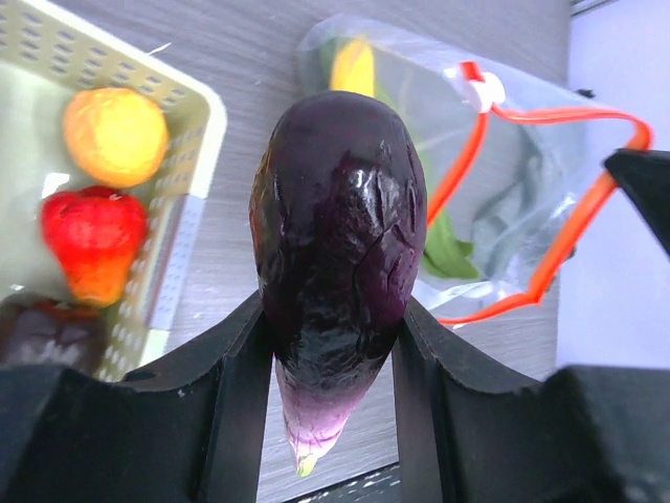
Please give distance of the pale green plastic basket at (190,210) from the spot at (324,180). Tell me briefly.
Close to 18.4 centimetres.

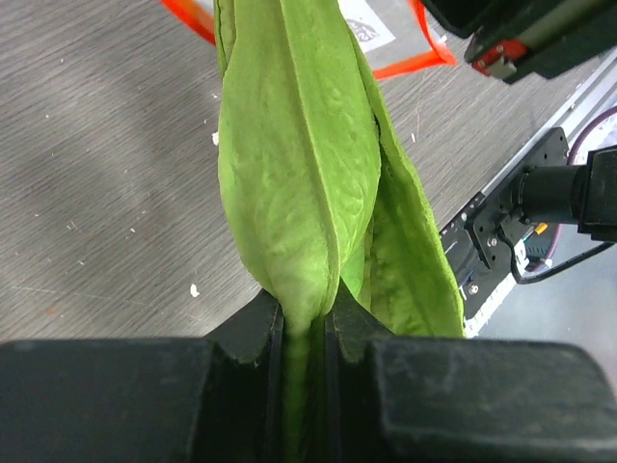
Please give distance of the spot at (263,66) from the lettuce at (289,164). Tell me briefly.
Close to 3.0 centimetres.

